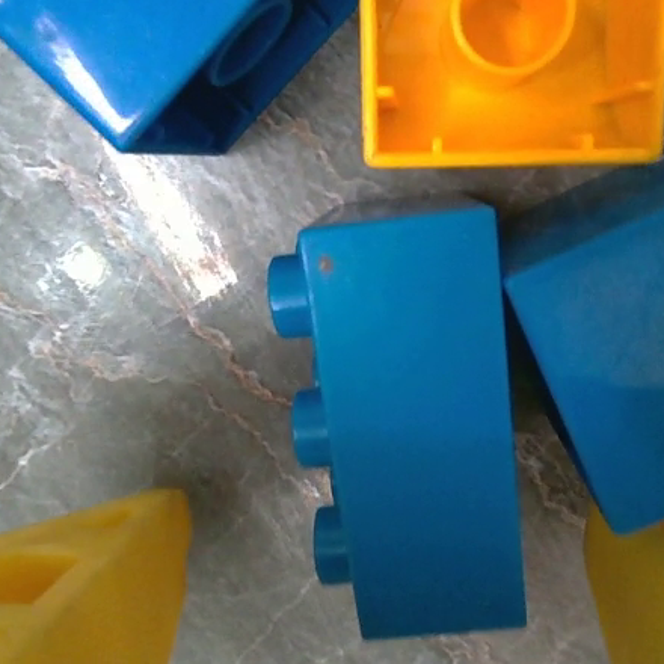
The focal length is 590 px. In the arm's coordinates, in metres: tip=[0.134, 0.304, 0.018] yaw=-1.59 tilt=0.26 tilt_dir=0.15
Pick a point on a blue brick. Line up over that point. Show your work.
Blue brick: at (393, 287)
Spot straight below the gripper: (390, 518)
Error right in the picture ≈ 0.002 m
Error up in the picture ≈ 0.042 m
Picture right, in the arm's axes = (cos(yaw), sin(yaw)) = (cos(-1.59), sin(-1.59)) = (-0.019, -1.000)
Picture up, in the arm's axes = (-sin(yaw), cos(yaw)) = (1.000, -0.019)
Move = error right × picture right + error up × picture up = 0.002 × (-0.019, -1.000) + 0.042 × (1.000, -0.019) = (0.042, -0.003) m
Target = tip + move = (0.134, 0.304) + (0.042, -0.003) = (0.176, 0.301) m
Distance to move = √(0.042² + (-0.003)²) = 0.042 m
Lined up already (within 0.02 m)? 0.042 ≥ 0.02, so no
